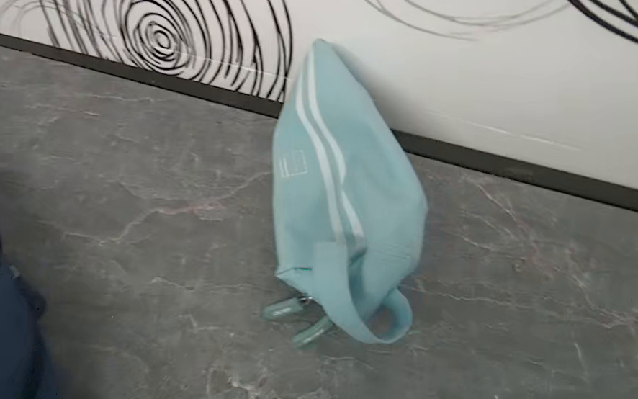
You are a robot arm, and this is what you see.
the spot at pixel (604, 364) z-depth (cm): 33.4
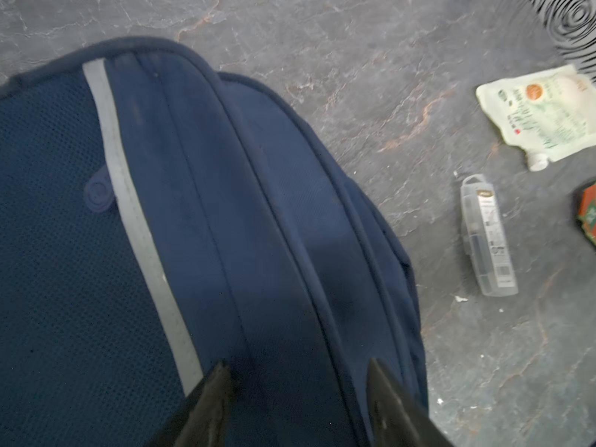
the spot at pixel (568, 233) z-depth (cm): 34.3
